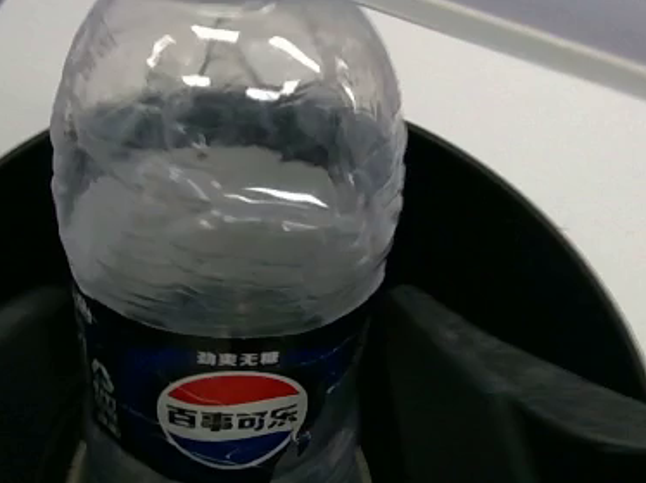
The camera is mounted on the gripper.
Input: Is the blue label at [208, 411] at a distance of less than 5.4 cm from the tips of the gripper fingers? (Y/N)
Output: Y
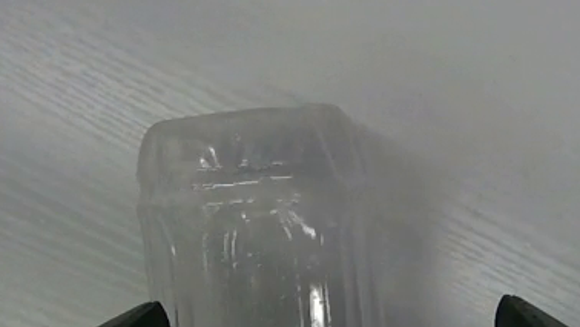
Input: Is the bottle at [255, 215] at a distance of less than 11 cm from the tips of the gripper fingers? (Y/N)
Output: Y
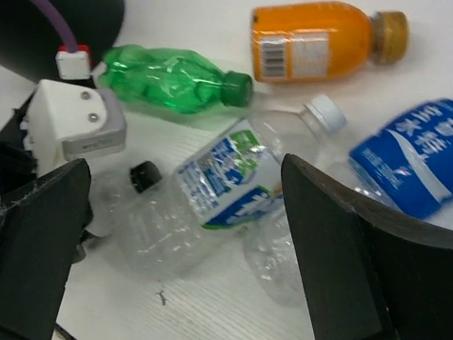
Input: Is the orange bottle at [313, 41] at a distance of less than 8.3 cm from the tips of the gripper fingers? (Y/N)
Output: N
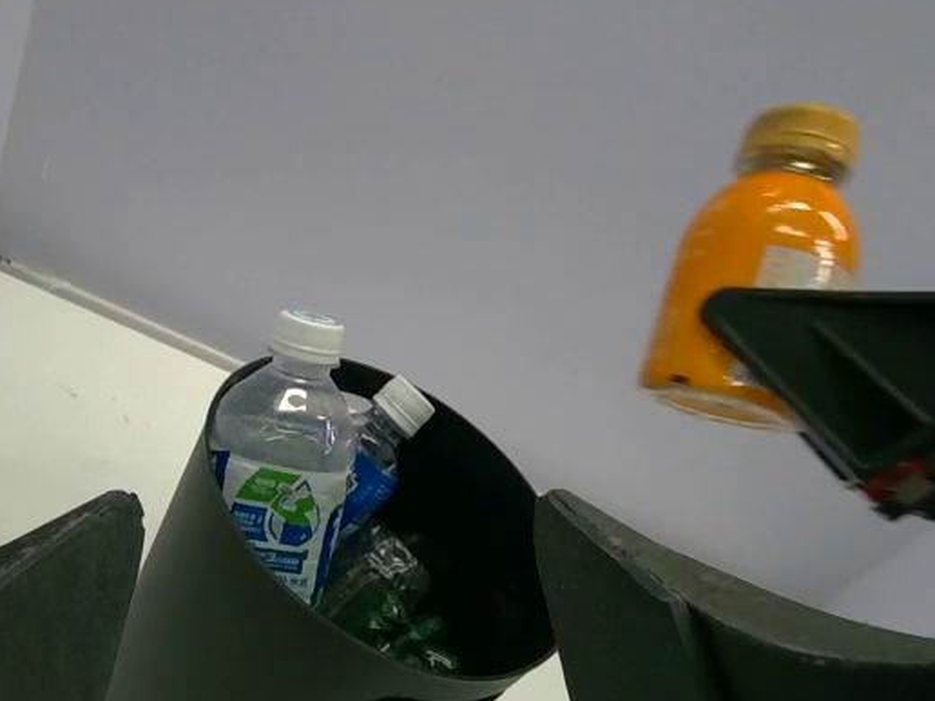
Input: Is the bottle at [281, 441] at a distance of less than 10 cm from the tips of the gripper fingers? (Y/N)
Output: N
